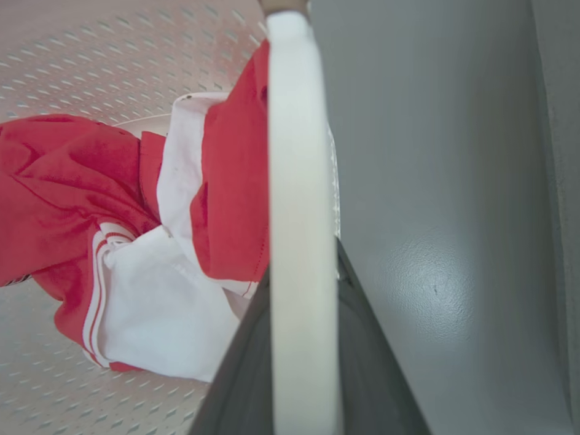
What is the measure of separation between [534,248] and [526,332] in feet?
0.251

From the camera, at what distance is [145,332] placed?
0.181 m

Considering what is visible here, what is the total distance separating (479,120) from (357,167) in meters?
0.131

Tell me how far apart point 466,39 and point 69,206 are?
340 mm

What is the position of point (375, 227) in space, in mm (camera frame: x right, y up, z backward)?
(77, -9, -265)

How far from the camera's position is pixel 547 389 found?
249mm

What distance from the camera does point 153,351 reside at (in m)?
0.184

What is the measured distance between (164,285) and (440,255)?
247 mm

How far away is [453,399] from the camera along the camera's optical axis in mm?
271

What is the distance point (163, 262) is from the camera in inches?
6.86

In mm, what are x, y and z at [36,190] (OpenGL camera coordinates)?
(-148, 16, -176)

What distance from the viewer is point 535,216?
269 millimetres

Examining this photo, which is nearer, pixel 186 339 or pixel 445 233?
pixel 186 339

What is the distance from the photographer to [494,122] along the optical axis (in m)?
0.280

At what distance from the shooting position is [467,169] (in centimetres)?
29.0

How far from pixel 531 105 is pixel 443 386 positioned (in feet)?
0.938

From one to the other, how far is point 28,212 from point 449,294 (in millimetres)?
336

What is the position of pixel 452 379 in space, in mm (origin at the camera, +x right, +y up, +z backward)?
(152, -151, -274)

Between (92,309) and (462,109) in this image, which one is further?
(462,109)

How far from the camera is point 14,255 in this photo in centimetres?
18.5

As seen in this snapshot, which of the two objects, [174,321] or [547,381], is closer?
[174,321]
